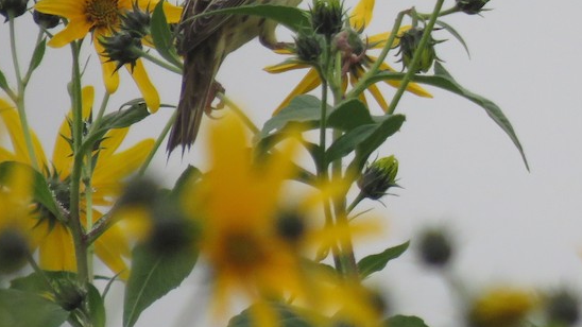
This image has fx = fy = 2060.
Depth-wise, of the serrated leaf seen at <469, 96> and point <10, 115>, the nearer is the serrated leaf seen at <469, 96>.
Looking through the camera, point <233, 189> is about 56.6 centimeters away.
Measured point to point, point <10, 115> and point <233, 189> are 46.6 centimeters apart.
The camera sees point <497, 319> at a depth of 59.8 centimeters.
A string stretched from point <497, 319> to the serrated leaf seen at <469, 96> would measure 27.7 centimeters.
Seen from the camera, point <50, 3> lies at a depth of 100.8 centimeters.
